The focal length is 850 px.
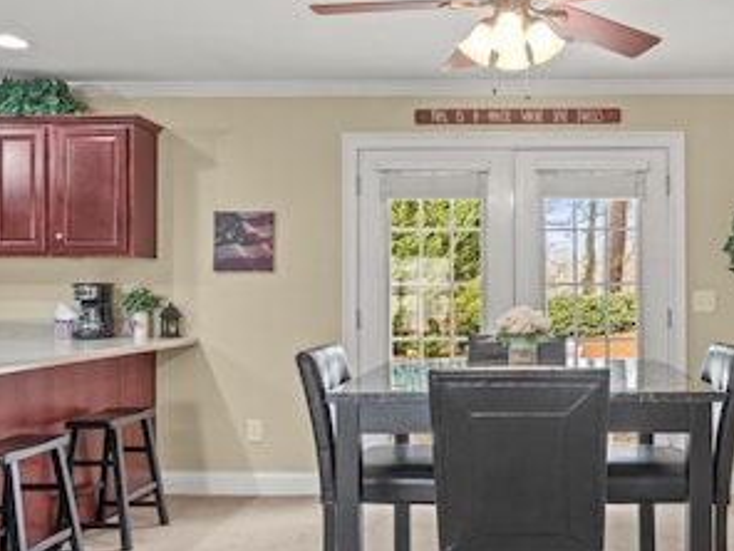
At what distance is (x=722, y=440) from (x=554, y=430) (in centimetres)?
79

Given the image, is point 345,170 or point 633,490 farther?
point 345,170

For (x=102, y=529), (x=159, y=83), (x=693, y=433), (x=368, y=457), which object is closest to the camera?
(x=693, y=433)

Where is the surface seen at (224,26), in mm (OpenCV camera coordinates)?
(-661, -1184, 4200)

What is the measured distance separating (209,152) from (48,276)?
4.00 ft

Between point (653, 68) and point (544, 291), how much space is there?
4.66 feet

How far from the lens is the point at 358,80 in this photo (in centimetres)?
513

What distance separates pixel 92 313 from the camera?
5.16 m

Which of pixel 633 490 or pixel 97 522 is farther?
pixel 97 522

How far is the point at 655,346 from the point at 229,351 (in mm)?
2548

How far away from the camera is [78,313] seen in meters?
5.22

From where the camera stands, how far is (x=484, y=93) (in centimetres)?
505

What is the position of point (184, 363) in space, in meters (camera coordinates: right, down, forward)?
(-1.07, 0.53, 5.27)

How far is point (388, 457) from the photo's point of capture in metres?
2.83

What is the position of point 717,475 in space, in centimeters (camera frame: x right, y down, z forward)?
(109, 62, 252)

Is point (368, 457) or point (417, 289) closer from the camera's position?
point (368, 457)

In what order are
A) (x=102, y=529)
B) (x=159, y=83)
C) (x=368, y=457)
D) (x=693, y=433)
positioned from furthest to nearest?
(x=159, y=83) → (x=102, y=529) → (x=368, y=457) → (x=693, y=433)

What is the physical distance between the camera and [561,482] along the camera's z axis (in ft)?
6.78

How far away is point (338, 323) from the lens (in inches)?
202

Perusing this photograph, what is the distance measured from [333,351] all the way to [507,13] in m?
1.31

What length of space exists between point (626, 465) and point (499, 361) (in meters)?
0.70

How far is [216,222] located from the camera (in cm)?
526

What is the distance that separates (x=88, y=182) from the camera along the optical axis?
5.01 metres
